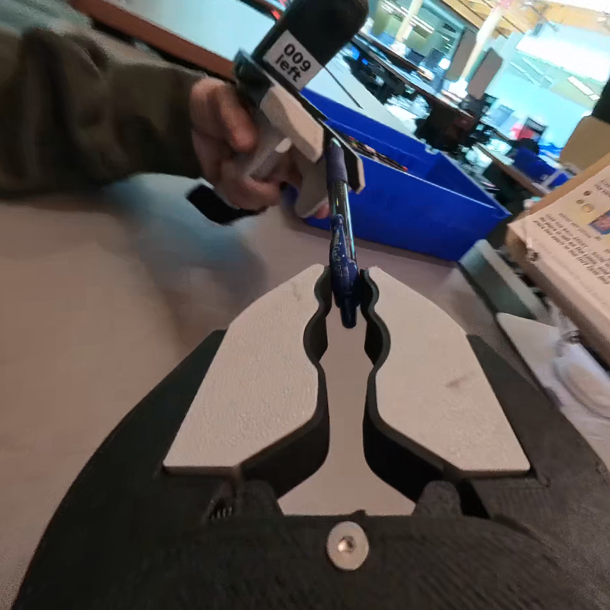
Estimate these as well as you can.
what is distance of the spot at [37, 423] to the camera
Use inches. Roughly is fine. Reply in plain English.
From where the picture was taken, the spot at [37, 423] is about 7 in away.

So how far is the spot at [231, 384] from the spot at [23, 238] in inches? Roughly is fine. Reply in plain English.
The Euclidean distance from the spot at [231, 384] to the spot at [23, 238] measures 10 in.

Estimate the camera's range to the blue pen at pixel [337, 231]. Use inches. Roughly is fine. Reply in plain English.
Relative to the camera, the blue pen at pixel [337, 231] sits at a depth of 6 in.

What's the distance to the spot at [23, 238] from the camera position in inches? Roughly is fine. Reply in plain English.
From the viewpoint of this photo, the spot at [23, 238] is 10 in away.

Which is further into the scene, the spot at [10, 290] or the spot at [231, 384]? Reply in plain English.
Of the spot at [10, 290] and the spot at [231, 384], the one sitting further away is the spot at [10, 290].

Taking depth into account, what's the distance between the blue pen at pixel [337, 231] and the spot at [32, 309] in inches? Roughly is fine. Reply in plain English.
The segment joining the blue pen at pixel [337, 231] and the spot at [32, 309] has a length of 7 in.

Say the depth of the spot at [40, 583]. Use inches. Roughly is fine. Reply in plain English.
The z-distance from the camera to the spot at [40, 583] is 2 in.

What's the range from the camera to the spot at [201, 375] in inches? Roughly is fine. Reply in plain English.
The distance between the lens and the spot at [201, 375] is 3 in.

